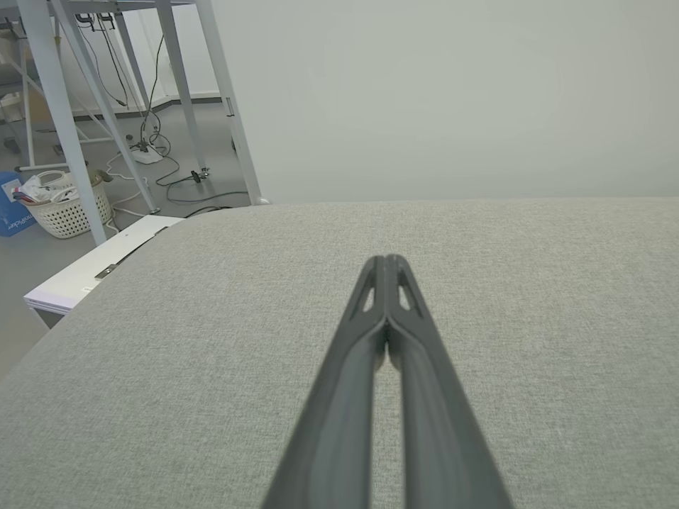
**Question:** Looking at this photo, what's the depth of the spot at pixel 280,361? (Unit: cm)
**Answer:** 26.6

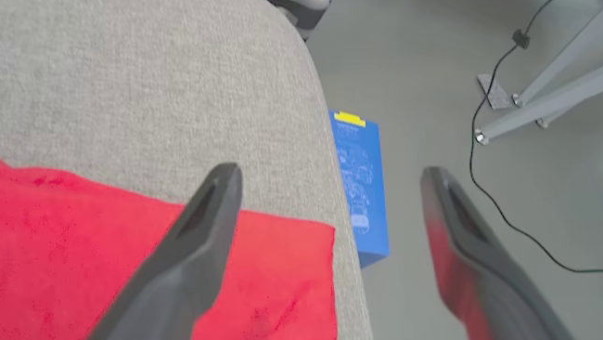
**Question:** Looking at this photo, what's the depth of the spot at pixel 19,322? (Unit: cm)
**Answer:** 19.4

